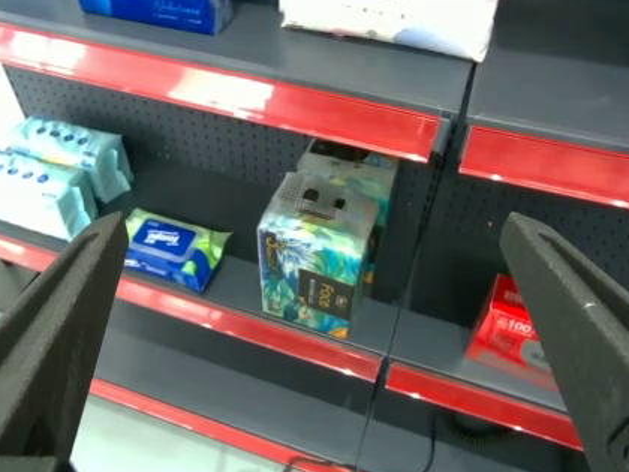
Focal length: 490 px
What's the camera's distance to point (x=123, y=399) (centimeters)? 101.1
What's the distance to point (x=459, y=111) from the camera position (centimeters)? 42.1
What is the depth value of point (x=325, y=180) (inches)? 26.0
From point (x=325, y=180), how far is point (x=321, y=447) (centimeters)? 58.1
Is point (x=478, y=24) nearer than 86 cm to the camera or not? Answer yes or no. yes
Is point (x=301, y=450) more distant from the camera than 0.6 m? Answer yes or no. yes
